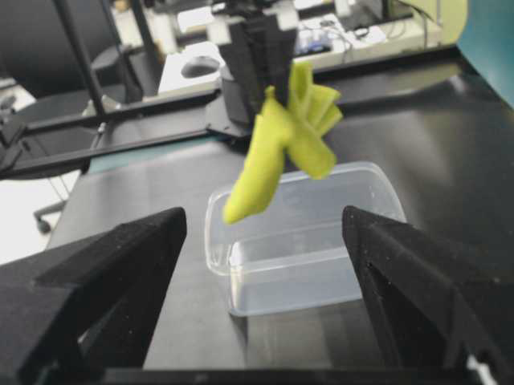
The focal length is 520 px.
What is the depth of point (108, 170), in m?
0.712
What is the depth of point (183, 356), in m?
0.458
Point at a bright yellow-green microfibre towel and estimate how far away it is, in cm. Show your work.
Location: (291, 130)
Opposite edges: (252, 137), (333, 165)
Span in pixels = sqrt((333 - 252)**2 + (165 - 137)**2) = 86 px
Real span ~ 6.1 cm
Depth = focal length * real span / span in pixels = 520 * 6.1 / 86 = 36.9 cm
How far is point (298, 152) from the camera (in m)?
0.358
